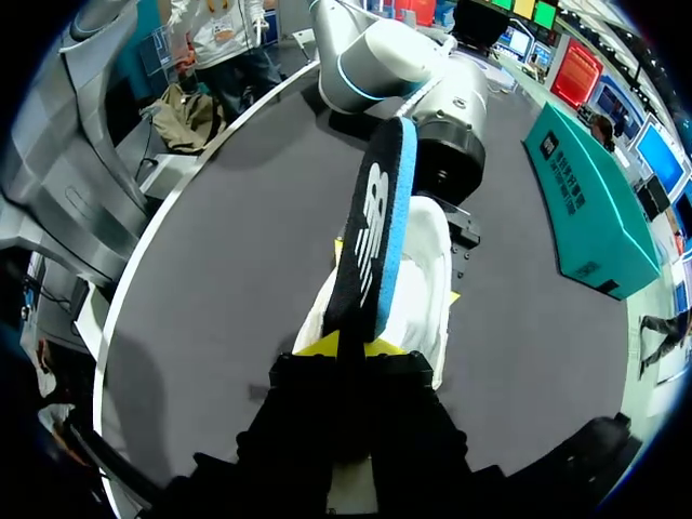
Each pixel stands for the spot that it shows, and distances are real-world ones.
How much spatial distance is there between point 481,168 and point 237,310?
10.41 inches

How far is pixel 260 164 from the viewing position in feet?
1.042

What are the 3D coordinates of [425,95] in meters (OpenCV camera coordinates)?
(0.090, -0.187, 0.223)

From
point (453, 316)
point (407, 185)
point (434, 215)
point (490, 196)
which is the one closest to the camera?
point (407, 185)

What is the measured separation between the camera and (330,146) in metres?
0.338

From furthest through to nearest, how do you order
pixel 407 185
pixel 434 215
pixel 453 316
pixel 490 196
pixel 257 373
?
pixel 490 196
pixel 453 316
pixel 257 373
pixel 434 215
pixel 407 185

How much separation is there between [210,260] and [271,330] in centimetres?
11.9

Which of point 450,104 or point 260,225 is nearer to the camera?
point 450,104

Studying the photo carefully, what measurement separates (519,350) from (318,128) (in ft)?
1.495

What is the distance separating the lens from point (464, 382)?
18.8 centimetres

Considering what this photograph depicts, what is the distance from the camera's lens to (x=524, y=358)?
7.64 inches

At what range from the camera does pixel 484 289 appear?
0.775ft

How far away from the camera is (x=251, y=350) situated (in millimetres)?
198

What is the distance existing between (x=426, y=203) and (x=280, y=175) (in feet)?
0.784

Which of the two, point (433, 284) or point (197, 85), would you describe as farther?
point (197, 85)

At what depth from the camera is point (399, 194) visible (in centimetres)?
9.2

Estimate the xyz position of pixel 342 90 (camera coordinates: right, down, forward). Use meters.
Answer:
(-0.013, -0.227, 0.271)

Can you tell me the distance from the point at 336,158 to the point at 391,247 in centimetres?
27.1

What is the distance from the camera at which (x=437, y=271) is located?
0.481ft

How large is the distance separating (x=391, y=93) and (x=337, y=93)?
7.9 centimetres

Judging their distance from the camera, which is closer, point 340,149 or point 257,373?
point 257,373

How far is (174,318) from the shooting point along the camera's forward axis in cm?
20.4

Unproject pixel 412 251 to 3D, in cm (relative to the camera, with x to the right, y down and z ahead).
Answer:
(4.3, 0.2, 15.8)
